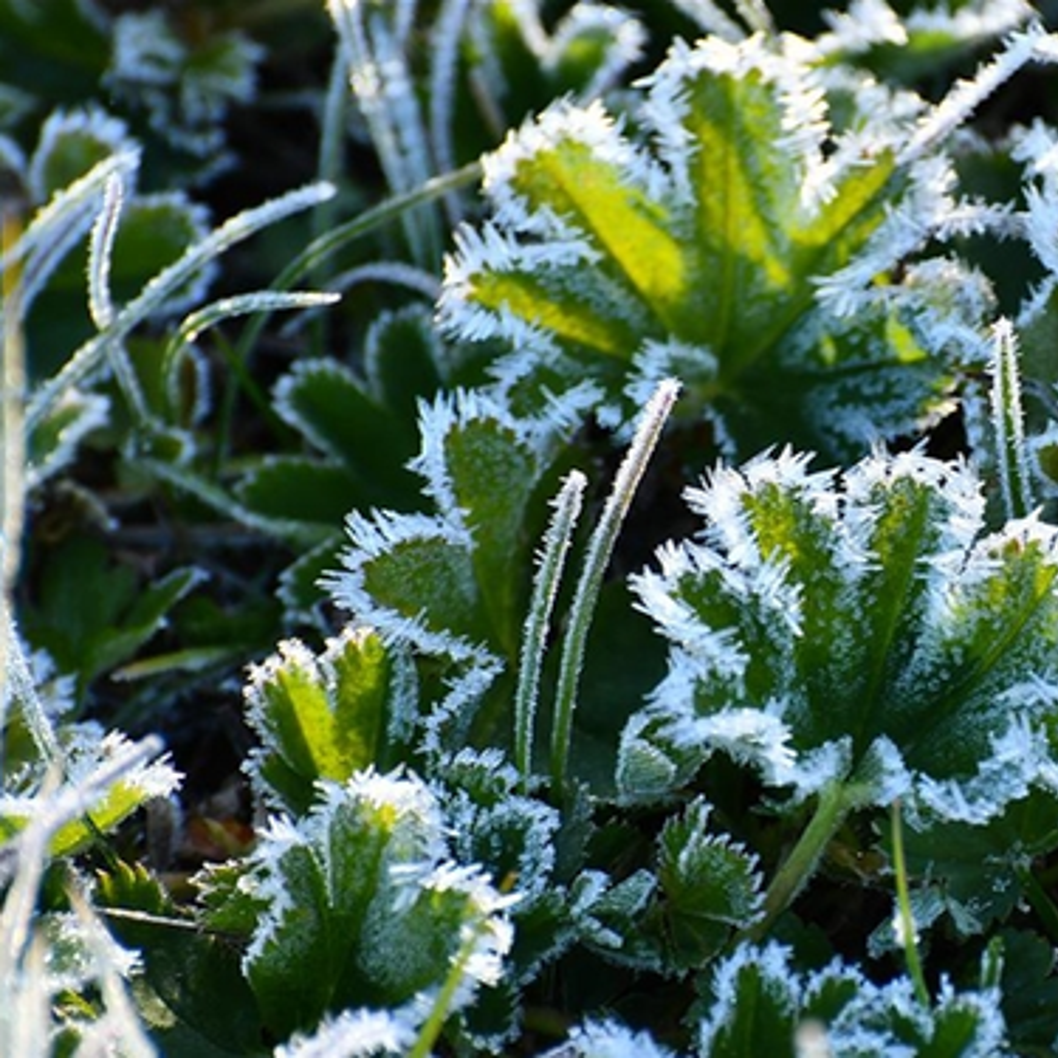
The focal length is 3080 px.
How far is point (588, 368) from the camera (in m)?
0.31
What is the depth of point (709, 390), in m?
0.31
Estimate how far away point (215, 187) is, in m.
0.39
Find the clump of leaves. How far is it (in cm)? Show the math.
Pixel: (723, 255)
Opposite edges: (464, 232), (983, 300)
Size in pixels = √((983 − 464)² + (300 − 232)²) = 523 px
Physical size ≈ 5.2 cm
Depth = focal length × physical size / size in pixels = 3080 × 5.2 / 523 = 30.6 cm
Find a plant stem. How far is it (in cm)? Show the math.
Pixel: (599, 568)
Opposite edges: (554, 785), (661, 382)
Size in pixels = √((661 − 554)² + (785 − 382)²) = 417 px
Physical size ≈ 3.6 cm
Depth = focal length × physical size / size in pixels = 3080 × 3.6 / 417 = 26.6 cm
